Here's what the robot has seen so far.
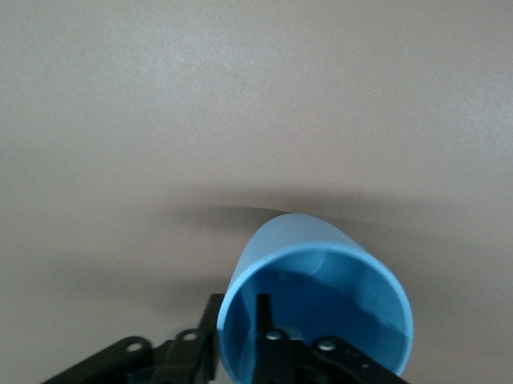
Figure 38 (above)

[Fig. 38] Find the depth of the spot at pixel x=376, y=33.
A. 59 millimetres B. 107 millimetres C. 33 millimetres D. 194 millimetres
D.
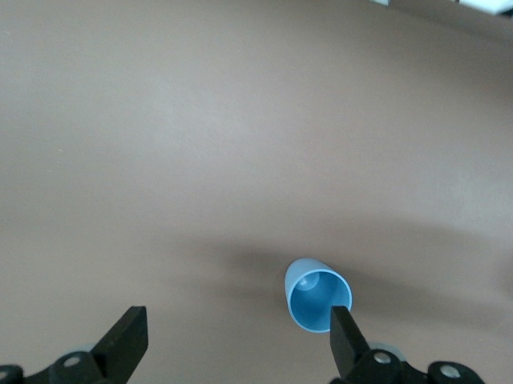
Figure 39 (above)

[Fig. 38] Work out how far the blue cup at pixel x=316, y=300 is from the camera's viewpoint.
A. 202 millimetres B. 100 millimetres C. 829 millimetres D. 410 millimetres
A.
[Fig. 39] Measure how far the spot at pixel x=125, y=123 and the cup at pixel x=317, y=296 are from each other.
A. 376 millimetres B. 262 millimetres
A.
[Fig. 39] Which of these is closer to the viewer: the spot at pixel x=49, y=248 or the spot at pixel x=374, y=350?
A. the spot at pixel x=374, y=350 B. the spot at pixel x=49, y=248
A.
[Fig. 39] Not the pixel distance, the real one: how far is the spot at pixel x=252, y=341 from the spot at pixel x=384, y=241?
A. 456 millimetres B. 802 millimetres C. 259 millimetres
C.
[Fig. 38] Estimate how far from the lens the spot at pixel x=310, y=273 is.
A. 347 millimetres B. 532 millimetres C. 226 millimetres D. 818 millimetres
C.
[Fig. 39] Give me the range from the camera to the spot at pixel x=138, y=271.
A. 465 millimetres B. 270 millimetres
A.
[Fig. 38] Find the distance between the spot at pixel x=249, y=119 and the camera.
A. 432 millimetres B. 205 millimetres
B.
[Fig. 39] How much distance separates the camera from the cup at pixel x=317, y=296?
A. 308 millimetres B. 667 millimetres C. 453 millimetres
C.
